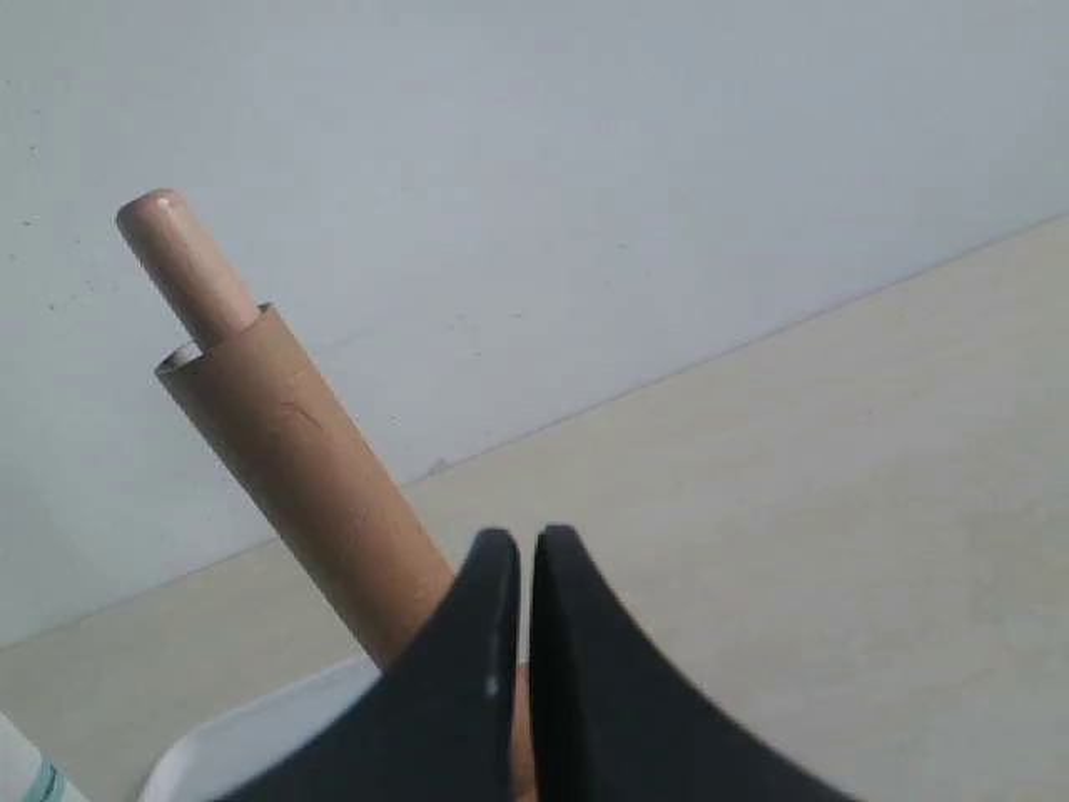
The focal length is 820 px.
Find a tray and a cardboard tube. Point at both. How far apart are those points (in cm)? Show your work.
Tray: at (253, 736), depth ≈ 54.3 cm
Cardboard tube: at (309, 477), depth ≈ 31.1 cm
Offset across the image ≈ 22.2 cm
Depth offset = 54.3 - 31.1 = 23.2 cm
Total distance = sqrt(offset across the image^2 + depth offset^2) = sqrt(22.2^2 + 23.2^2) = 32.1 cm
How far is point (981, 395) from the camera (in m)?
0.503
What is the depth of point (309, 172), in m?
0.643
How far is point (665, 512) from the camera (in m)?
0.545
